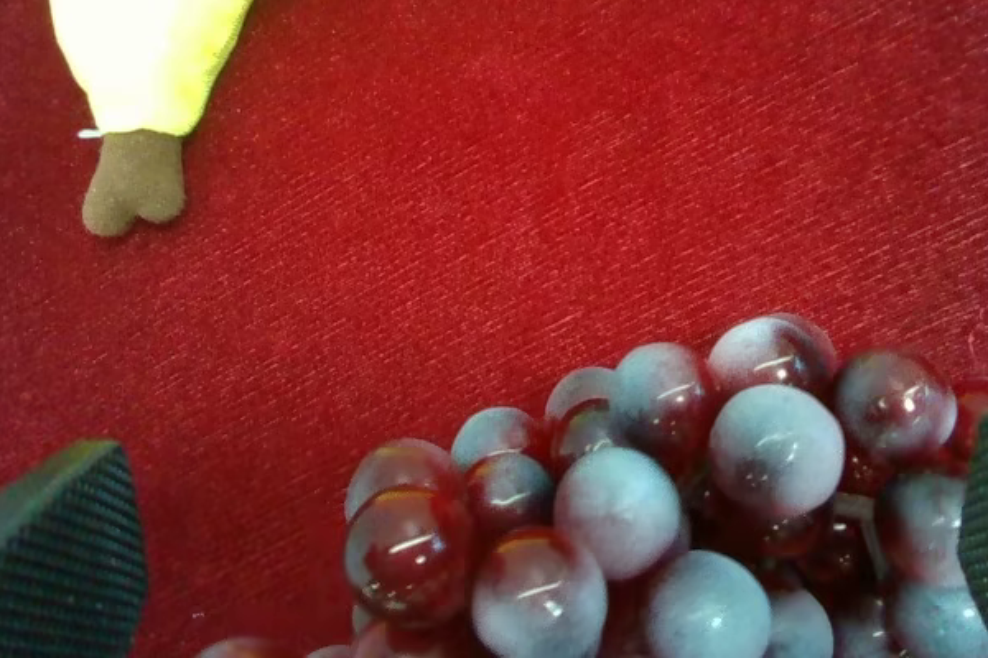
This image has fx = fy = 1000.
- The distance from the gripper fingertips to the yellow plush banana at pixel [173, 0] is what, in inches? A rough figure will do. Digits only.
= 7
